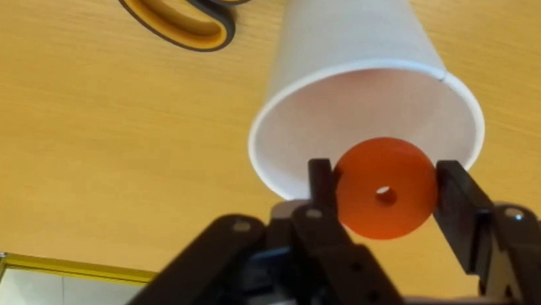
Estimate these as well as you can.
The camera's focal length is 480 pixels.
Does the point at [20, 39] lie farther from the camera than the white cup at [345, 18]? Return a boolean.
True
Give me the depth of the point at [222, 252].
It's about 11.0 centimetres away.
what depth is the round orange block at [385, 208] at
Somewhere near 17.0 centimetres.
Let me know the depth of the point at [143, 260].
Estimated at 45.0 centimetres.
